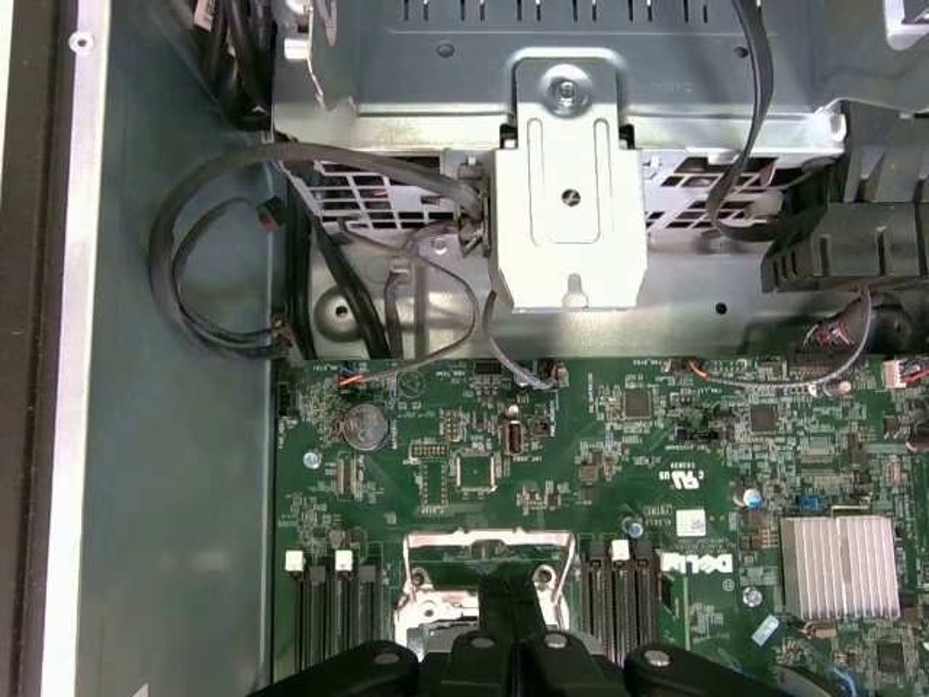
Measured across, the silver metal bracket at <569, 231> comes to 0.05 m.
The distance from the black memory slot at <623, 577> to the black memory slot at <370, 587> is 0.11 m.
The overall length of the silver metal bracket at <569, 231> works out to 0.08 m.
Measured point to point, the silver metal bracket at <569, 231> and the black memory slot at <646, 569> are 0.15 m apart.
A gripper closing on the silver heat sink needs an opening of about 0.05 m.
